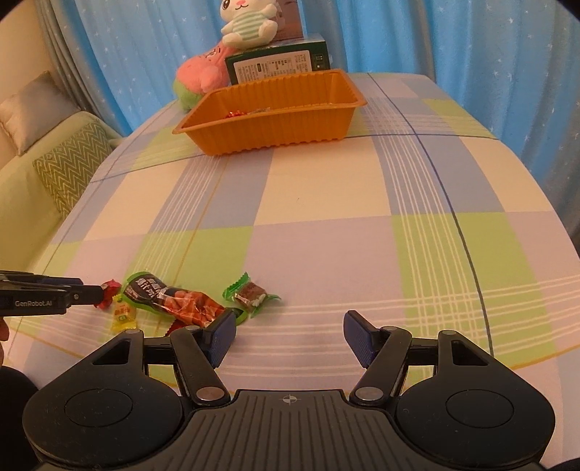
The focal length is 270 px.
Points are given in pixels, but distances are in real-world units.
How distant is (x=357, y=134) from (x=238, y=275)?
0.930 feet

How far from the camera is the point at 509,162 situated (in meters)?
0.293

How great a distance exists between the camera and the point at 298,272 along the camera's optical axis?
246 mm

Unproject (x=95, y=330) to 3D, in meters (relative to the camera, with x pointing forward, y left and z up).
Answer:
(0.236, 0.215, -0.088)

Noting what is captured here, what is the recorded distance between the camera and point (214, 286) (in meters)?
0.251

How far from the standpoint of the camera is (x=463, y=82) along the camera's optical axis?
0.595 m

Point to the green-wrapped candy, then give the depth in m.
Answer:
(251, 294), 0.221 m

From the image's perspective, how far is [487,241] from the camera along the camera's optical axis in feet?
0.736

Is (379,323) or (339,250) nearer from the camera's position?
(379,323)

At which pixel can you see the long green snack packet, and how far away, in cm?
[174, 299], 20.7 cm

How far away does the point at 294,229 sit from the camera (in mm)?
280

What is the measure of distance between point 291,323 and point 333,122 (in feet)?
0.889

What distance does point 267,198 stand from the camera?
318mm

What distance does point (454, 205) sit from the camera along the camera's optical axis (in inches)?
10.35

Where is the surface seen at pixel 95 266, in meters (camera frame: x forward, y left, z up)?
(0.301, 0.264, -0.021)

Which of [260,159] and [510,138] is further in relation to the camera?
[510,138]

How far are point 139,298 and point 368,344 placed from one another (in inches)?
7.82

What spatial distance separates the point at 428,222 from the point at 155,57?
1215 mm

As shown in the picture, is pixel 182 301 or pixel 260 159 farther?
pixel 260 159
